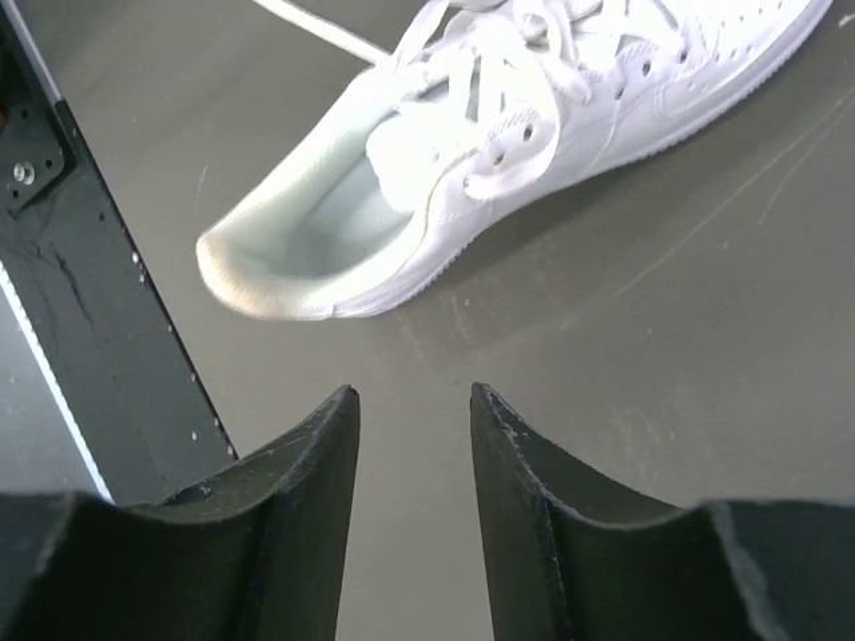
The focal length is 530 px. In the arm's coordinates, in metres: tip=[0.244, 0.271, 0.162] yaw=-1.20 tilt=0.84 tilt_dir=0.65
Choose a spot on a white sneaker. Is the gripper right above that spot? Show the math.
White sneaker: pixel (536, 96)
Where the gripper would land: (493, 342)
Offset right in the image ~ 0.029 m
Offset up in the image ~ 0.096 m
Image right, in the arm's axes = (cos(yaw), sin(yaw)) = (cos(-1.20), sin(-1.20)) = (0.362, -0.932)
Image up, in the arm's axes = (-sin(yaw), cos(yaw)) = (0.932, 0.362)
Move = offset right * image right + offset up * image up = 0.029 * (0.362, -0.932) + 0.096 * (0.932, 0.362) = (0.100, 0.008) m
Target = tip + move = (0.244, 0.271) + (0.100, 0.008) = (0.344, 0.279) m
Distance to move = sqrt(0.100**2 + 0.008**2) = 0.100 m
Lined up (within 0.02 m)? 0.100 >= 0.02, so no
